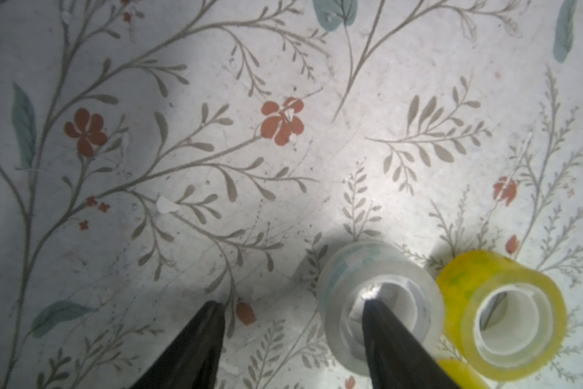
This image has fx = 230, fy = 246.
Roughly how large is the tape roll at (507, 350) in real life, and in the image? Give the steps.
Real size ≈ 4.4 cm
Edges: (457, 348), (542, 274)
Size in pixels = √((542 − 457)² + (348 − 274)²) = 113 px
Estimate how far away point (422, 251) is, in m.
0.106
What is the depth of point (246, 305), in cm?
10.2
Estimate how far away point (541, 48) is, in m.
0.099
